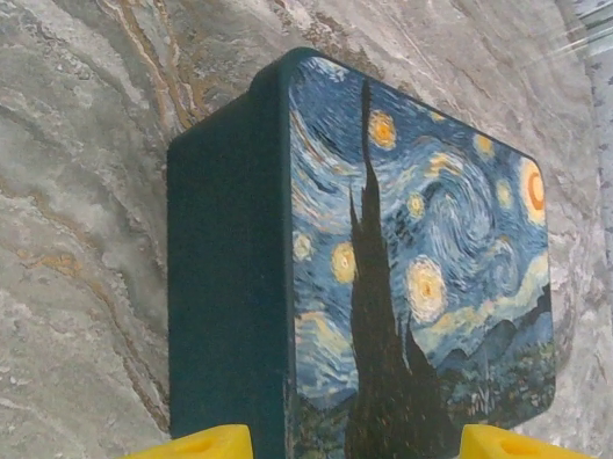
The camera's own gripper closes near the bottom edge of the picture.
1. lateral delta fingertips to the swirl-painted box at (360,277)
0.3 cm right, more or less.
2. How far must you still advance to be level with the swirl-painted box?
Roughly 5.5 cm.
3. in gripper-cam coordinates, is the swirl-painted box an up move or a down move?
It has to go up to point at the swirl-painted box.
